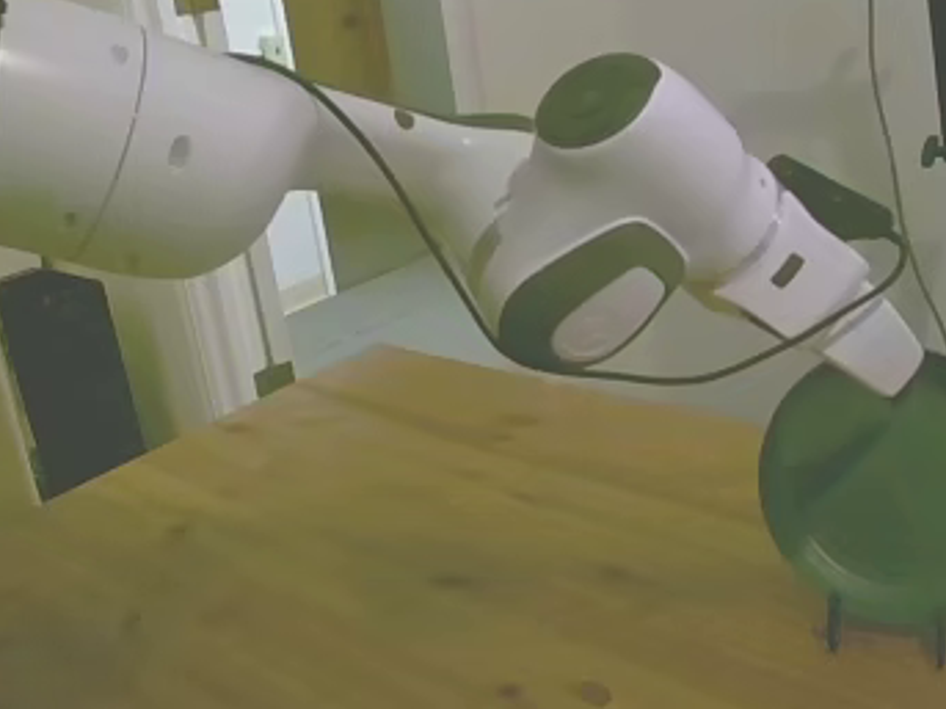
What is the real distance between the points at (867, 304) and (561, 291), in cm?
18.1
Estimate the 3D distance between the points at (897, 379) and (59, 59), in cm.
47.9
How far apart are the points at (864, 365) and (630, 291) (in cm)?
15.2
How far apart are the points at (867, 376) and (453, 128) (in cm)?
28.4
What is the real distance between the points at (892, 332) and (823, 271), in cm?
5.8
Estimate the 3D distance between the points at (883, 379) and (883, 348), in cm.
2.2
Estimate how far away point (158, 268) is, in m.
0.47
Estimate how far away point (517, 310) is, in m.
0.58
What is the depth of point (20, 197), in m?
0.42
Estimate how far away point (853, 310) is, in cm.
61.7
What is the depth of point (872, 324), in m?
0.62
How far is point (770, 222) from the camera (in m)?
0.62
